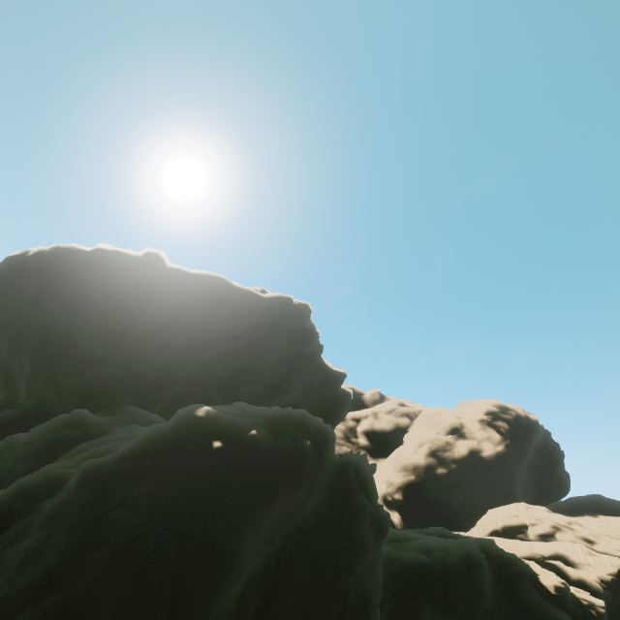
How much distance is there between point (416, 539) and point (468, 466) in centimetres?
5672

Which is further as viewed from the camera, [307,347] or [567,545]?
[307,347]

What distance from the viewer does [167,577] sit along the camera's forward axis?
946cm

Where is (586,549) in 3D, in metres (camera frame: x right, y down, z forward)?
(23.34, 20.23, 26.16)

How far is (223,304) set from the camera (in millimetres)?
33531

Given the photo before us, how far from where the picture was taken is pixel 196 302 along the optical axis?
33219 mm

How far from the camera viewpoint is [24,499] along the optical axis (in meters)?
11.0

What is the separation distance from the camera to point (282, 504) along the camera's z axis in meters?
13.1

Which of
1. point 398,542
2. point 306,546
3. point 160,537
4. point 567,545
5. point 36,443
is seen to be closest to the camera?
point 160,537

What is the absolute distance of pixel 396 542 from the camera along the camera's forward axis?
2006cm

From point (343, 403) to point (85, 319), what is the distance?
39.4 metres

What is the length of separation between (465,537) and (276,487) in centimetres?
2903

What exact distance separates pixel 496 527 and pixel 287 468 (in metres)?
55.7

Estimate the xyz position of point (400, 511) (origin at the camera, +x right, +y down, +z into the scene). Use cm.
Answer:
(1916, 4251, 6556)

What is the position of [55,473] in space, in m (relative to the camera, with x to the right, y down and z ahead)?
(-9.99, 6.41, 12.18)

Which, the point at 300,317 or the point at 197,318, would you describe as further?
the point at 300,317

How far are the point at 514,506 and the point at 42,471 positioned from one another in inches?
2648

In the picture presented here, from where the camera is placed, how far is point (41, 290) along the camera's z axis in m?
28.7

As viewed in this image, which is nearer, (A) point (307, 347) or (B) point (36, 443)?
(B) point (36, 443)

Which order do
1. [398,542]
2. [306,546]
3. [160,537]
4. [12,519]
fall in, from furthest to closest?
[398,542], [306,546], [12,519], [160,537]

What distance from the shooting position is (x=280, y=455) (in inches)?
514

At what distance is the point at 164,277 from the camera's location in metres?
34.6

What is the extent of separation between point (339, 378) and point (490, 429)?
1829 inches
